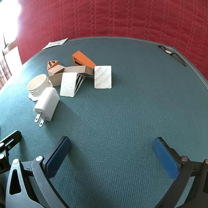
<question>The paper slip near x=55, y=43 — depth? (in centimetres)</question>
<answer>The paper slip near x=55, y=43 sits about 44.3 cm away.</answer>
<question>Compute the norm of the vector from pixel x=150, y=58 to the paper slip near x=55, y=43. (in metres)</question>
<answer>Close to 0.509 m.</answer>
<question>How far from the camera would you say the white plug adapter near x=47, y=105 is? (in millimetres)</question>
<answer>Looks like 116 mm.</answer>
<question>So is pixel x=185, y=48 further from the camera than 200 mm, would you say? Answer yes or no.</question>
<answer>Yes</answer>
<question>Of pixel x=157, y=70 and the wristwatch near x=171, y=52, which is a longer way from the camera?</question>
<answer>I'd go with the wristwatch near x=171, y=52.</answer>
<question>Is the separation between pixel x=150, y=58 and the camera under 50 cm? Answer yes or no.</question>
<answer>Yes</answer>
